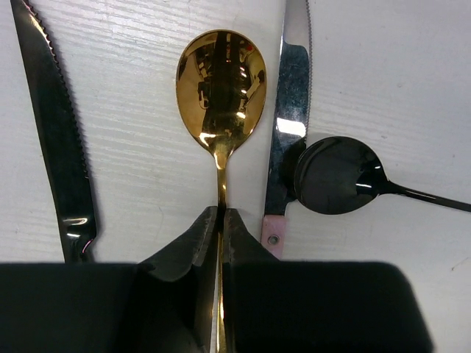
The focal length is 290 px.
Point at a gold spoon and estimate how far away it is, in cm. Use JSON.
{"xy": [221, 73], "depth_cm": 11.9}
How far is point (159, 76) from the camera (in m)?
0.133
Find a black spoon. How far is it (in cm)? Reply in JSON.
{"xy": [339, 173], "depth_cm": 13.1}
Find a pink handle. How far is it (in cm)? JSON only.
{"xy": [274, 227], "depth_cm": 14.9}
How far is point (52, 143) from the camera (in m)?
0.135
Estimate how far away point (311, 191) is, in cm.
13.2
